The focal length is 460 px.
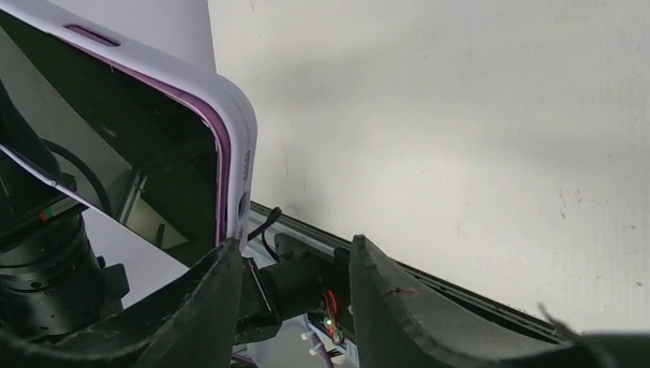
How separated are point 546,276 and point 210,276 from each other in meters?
0.239

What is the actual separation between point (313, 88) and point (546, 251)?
0.903ft

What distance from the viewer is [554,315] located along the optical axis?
0.921ft

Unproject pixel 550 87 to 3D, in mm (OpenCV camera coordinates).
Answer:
(122, -52, 257)

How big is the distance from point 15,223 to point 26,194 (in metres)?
0.016

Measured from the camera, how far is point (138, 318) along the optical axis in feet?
0.262

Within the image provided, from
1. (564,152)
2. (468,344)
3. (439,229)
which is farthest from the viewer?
(439,229)

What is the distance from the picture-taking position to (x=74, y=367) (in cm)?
4.2

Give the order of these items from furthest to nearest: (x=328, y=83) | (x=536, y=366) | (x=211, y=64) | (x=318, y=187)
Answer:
(x=211, y=64) > (x=318, y=187) > (x=328, y=83) > (x=536, y=366)

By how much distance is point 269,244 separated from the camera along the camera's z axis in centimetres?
63.9

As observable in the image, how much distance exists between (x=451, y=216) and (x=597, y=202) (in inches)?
4.17

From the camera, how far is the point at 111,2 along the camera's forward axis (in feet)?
2.142

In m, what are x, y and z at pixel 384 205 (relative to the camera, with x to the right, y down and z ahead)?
(0.051, 0.019, 0.405)

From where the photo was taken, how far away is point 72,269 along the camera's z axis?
274 millimetres

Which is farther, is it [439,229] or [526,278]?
[439,229]

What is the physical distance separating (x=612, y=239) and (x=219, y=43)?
0.581 meters

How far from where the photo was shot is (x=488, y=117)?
0.296 m

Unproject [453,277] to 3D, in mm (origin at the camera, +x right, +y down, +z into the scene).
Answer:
(94, 69, 348)

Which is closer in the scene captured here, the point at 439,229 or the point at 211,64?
the point at 439,229

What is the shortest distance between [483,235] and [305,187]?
0.247 metres

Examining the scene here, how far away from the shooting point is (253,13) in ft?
1.836

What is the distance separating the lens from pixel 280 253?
597 mm
